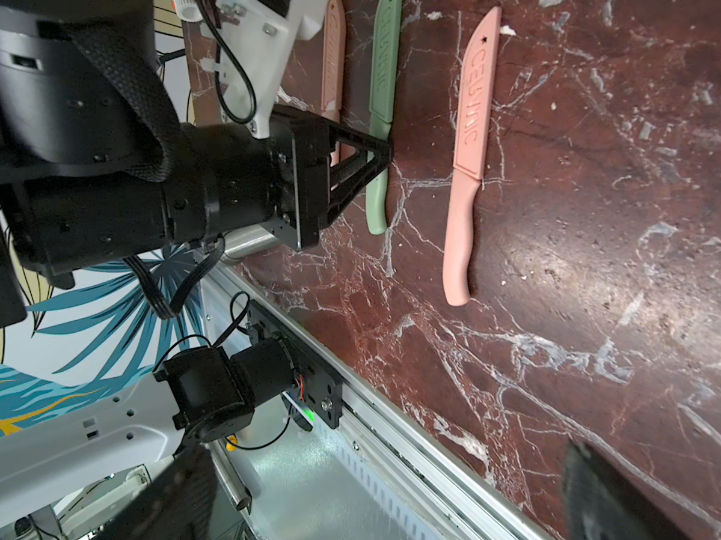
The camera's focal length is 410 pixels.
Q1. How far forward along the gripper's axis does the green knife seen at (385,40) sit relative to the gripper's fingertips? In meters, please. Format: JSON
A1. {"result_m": 0.238}

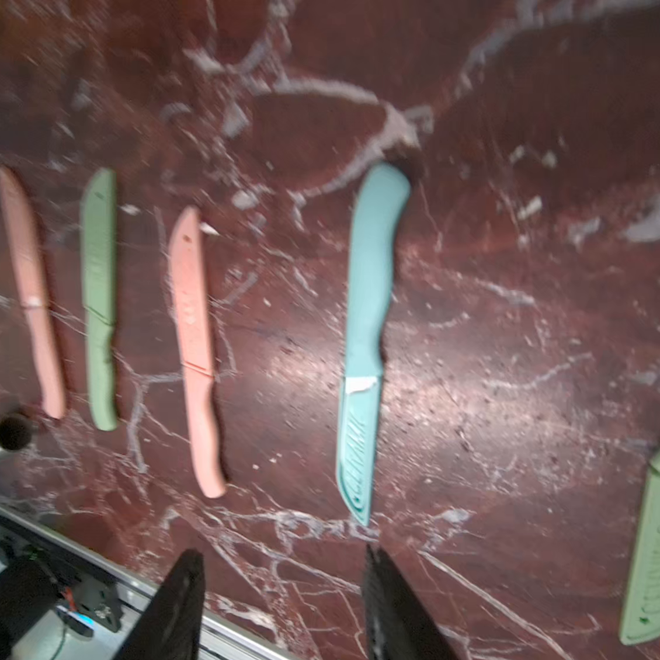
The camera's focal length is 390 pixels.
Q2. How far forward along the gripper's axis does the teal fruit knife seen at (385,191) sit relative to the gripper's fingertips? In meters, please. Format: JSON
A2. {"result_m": 0.098}

